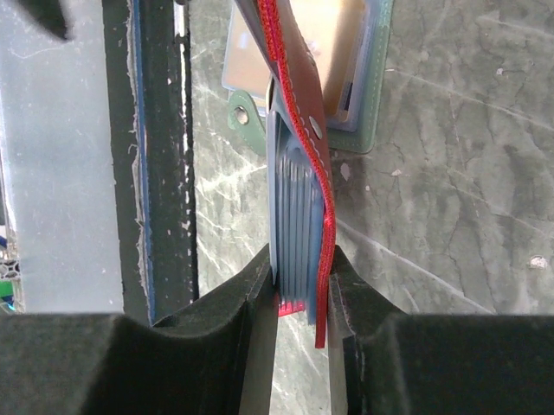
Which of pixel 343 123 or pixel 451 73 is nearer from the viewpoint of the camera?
pixel 451 73

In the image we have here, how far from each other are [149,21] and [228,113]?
4.72 inches

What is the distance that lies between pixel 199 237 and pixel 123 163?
0.385 ft

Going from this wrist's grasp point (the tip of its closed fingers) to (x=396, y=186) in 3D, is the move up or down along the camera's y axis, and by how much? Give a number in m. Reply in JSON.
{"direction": "up", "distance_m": 0.028}

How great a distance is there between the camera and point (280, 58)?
3.47 inches

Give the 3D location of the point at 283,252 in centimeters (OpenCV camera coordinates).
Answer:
(0.2, 1.3, 11.2)

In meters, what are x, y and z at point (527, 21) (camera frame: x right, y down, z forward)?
(0.091, -0.068, 0.127)

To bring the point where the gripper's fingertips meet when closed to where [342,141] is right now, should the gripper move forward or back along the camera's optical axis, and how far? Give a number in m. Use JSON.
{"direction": "forward", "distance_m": 0.036}

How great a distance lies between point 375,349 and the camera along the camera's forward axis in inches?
1.66

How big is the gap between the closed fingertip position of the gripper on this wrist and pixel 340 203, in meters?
0.06

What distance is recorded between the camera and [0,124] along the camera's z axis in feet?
2.08

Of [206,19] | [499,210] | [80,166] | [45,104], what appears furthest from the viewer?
[45,104]

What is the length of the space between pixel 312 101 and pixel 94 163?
1.154 feet

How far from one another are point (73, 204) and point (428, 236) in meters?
0.42

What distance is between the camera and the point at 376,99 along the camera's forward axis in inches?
6.79

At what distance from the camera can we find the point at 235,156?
250 mm

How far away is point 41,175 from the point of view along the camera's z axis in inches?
20.55

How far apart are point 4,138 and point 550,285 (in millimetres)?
736

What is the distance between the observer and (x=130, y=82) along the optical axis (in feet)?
1.06

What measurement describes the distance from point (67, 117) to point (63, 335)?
468 millimetres

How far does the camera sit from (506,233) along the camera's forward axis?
0.457 ft

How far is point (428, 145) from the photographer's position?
15.8 centimetres

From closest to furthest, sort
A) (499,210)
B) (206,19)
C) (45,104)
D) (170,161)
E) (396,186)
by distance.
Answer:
(499,210), (396,186), (206,19), (170,161), (45,104)

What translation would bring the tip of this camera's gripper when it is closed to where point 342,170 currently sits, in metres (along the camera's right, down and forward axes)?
(0.023, -0.037, 0.043)

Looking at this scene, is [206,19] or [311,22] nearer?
[311,22]

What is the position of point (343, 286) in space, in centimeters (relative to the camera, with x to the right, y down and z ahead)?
(1.8, 2.1, 9.7)

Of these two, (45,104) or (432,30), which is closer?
(432,30)
